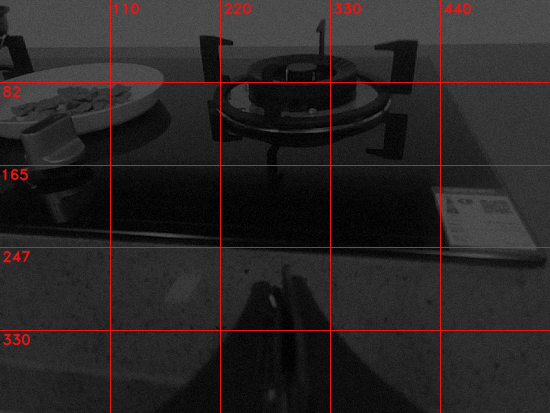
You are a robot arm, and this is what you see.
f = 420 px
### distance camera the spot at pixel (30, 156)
The depth is 29.7 cm.

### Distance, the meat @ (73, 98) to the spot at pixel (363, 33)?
Straight line: 44.3 cm.

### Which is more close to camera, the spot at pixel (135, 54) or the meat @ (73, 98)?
That's the meat @ (73, 98).

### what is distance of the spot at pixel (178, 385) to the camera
Its depth is about 17.3 cm.

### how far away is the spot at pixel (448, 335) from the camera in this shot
18.8 cm, roughly.

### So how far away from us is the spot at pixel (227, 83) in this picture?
About 46.5 cm from the camera.

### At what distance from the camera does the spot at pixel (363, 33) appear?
Somewhere near 66.1 cm.

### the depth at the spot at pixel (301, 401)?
Estimated at 6.4 cm.

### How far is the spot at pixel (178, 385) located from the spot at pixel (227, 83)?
About 35.5 cm apart.

